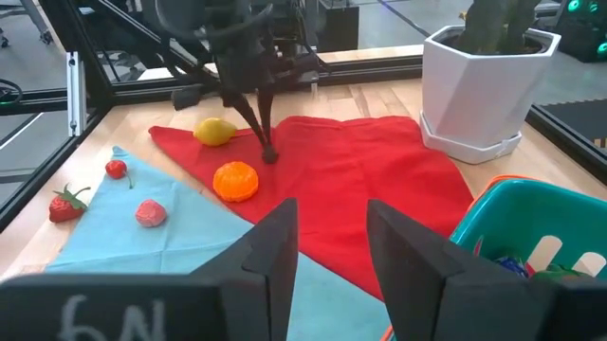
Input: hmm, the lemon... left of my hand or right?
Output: Left
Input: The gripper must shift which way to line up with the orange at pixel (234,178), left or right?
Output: Left
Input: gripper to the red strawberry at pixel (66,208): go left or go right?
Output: Left
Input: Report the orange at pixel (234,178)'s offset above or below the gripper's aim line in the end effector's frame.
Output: 8.3 cm down
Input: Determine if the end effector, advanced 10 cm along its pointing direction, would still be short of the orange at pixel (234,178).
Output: Yes
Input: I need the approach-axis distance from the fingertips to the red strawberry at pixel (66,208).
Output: ~22.0 cm
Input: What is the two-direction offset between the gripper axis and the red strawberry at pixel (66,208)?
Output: 28.6 cm left, 11.4 cm down
